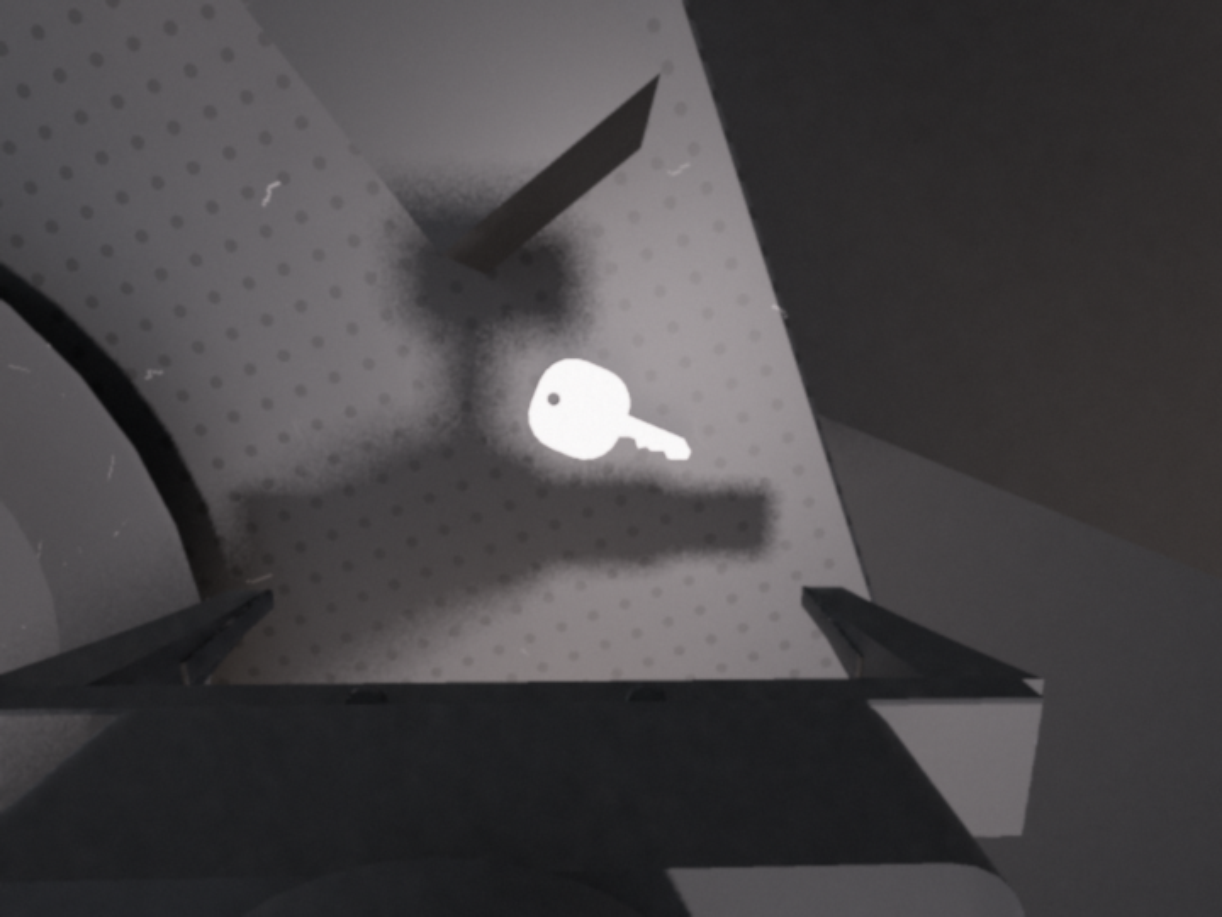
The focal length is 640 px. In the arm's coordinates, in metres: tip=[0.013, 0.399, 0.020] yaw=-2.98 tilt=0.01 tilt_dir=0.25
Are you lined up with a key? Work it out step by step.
Key: pixel (593, 413)
Where the gripper would land: (555, 524)
Error right in the image ≈ 0.011 m
Error up in the image ≈ 0.033 m
Image right, in the arm's axes = (cos(yaw), sin(yaw)) = (cos(-2.98), sin(-2.98)) = (-0.987, -0.161)
Image up, in the arm's axes = (-sin(yaw), cos(yaw)) = (0.161, -0.987)
Move = error right · image right + error up · image up = 0.011 · (-0.987, -0.161) + 0.033 · (0.161, -0.987) = (-0.006, -0.034) m
New position = tip + move = (0.013, 0.399) + (-0.006, -0.034) = (0.007, 0.365) m
Length of the move = √((-0.006)² + (-0.034)²) = 0.035 m
Lined up (within 0.02 m)? 0.035 ≥ 0.02, so no
